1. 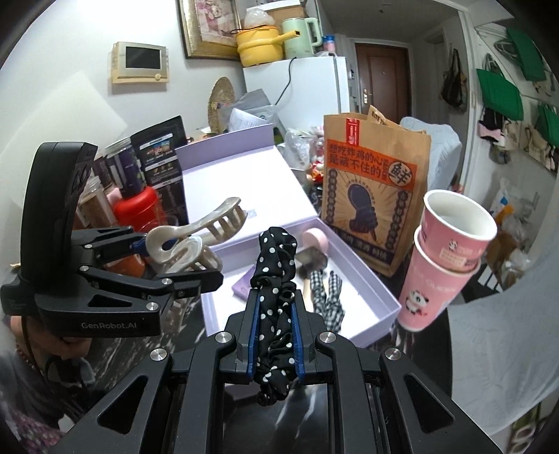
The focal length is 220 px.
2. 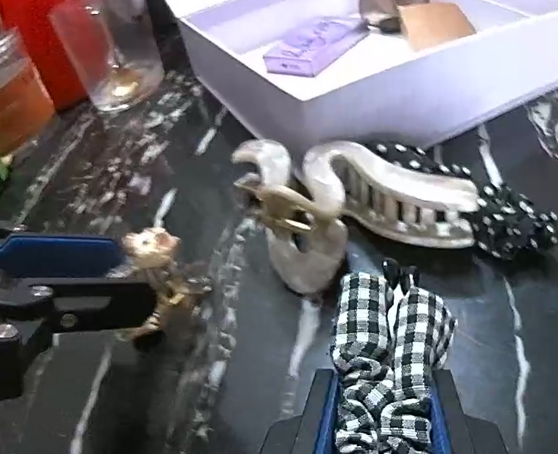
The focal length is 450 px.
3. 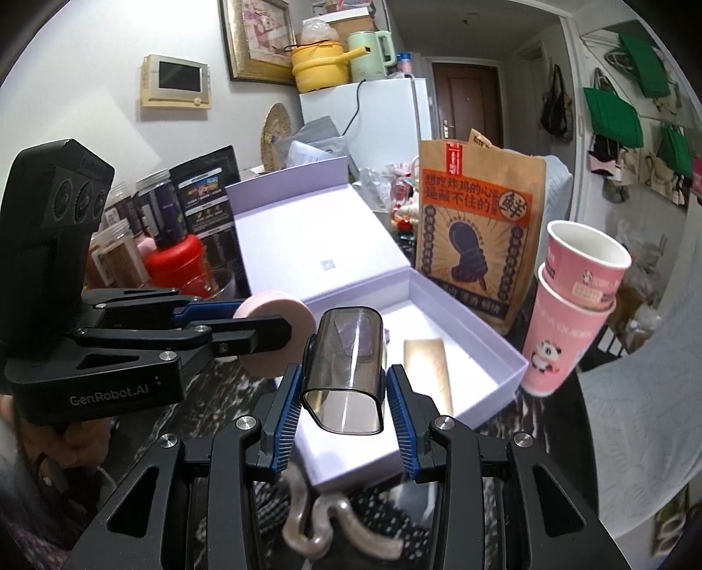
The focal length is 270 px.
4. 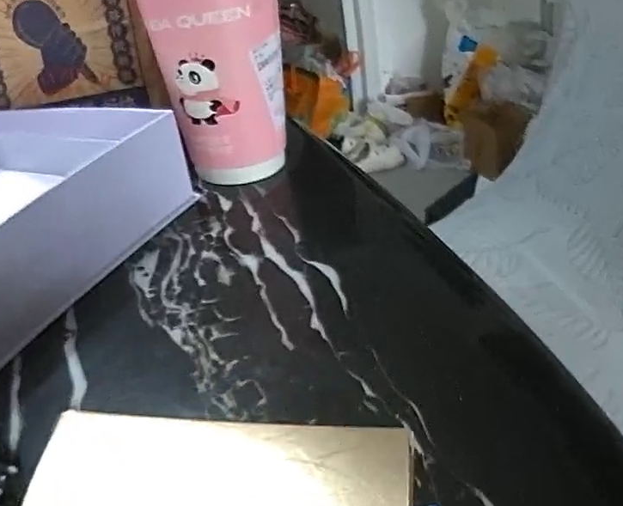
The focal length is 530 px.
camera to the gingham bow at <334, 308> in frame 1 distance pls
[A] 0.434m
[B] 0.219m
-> B
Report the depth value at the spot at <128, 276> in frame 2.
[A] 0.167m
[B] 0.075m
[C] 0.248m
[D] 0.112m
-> A
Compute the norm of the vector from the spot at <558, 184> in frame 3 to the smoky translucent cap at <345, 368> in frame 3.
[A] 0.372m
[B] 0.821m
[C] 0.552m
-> C
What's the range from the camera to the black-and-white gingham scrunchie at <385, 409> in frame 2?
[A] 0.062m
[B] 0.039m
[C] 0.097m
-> C
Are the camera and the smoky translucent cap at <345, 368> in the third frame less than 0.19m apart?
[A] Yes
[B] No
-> A
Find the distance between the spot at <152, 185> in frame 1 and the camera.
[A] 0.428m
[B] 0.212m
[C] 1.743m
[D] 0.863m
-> A
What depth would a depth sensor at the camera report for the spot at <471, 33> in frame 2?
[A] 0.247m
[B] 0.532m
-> A
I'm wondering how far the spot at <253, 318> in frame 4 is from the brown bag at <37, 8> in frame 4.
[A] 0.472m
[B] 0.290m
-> B
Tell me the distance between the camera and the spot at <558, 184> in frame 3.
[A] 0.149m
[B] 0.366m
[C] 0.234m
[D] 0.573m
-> B
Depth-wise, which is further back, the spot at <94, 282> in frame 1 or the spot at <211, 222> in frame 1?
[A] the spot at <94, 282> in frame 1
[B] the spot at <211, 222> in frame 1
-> B
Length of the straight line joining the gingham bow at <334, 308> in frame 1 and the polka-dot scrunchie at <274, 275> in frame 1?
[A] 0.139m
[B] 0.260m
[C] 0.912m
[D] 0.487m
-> A
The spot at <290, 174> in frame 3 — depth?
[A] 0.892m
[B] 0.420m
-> B
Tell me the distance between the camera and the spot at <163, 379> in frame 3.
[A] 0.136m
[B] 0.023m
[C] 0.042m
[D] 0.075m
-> D
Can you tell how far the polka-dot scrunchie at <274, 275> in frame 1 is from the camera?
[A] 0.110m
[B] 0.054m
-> A
